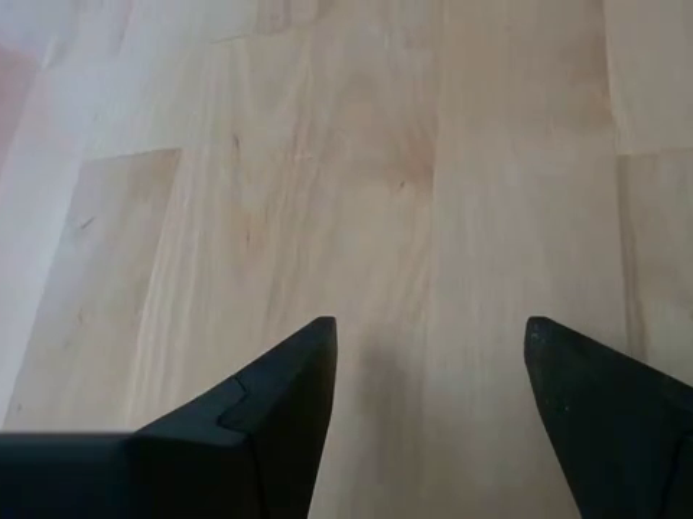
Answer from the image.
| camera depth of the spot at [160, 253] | 16 cm |
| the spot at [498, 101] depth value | 13 cm |
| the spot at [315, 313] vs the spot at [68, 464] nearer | the spot at [68, 464] |
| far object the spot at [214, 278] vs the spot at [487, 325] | the spot at [214, 278] |
